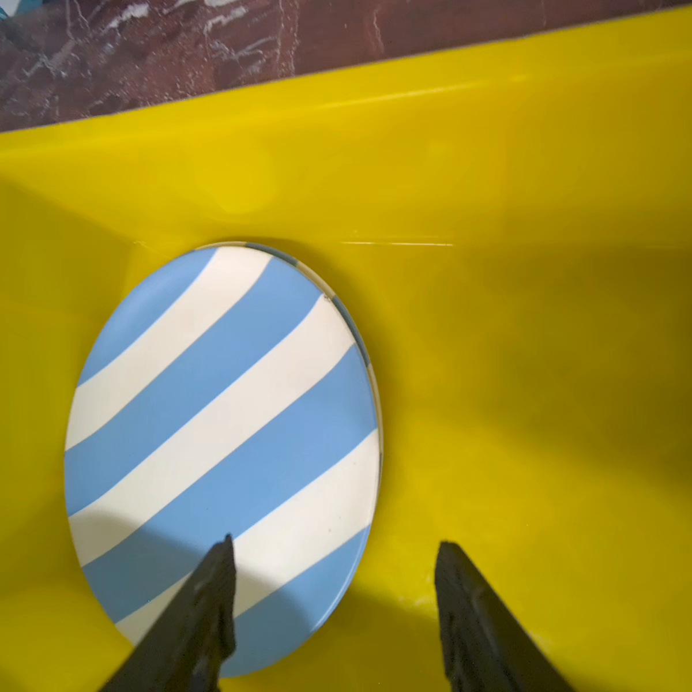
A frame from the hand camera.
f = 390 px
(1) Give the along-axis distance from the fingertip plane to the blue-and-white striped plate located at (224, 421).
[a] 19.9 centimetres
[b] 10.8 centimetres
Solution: [b] 10.8 centimetres
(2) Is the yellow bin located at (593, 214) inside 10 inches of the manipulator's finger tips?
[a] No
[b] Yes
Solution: [b] Yes
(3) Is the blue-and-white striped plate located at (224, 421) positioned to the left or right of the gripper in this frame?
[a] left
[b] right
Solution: [a] left
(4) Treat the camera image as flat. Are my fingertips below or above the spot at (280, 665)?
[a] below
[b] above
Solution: [b] above
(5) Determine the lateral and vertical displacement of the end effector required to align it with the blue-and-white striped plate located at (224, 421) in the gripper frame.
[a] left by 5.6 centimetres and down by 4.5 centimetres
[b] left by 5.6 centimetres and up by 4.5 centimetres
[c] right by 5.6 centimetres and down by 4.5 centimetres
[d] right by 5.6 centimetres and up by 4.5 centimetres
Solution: [a] left by 5.6 centimetres and down by 4.5 centimetres
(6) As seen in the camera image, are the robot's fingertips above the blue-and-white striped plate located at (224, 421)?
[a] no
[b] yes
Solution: [a] no
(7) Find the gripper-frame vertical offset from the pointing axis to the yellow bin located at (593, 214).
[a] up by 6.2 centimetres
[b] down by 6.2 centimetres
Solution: [a] up by 6.2 centimetres
